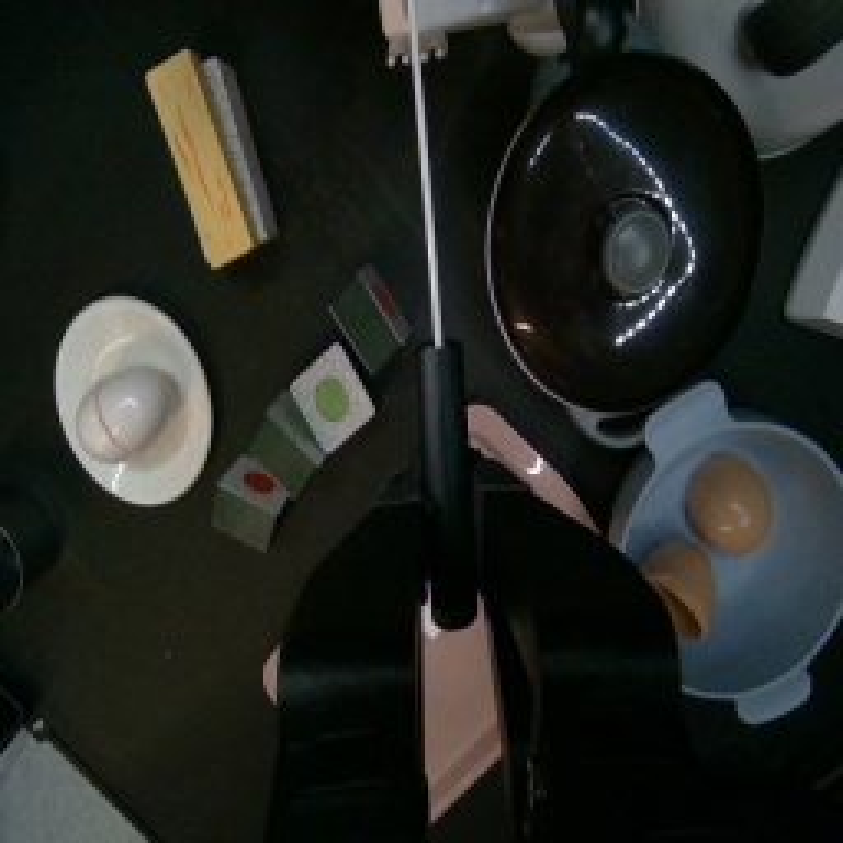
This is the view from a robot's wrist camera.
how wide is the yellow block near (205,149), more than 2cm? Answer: Yes.
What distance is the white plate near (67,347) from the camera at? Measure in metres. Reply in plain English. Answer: The white plate near (67,347) lies at roughly 0.316m from the camera.
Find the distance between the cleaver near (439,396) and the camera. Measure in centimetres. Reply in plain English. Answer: The camera sees the cleaver near (439,396) at a depth of 11.3cm.
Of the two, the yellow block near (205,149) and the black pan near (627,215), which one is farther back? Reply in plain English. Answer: Of the yellow block near (205,149) and the black pan near (627,215), the one farther from the camera is the yellow block.
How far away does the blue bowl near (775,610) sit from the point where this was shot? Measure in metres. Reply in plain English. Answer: The blue bowl near (775,610) has a depth from the camera of 0.290m.
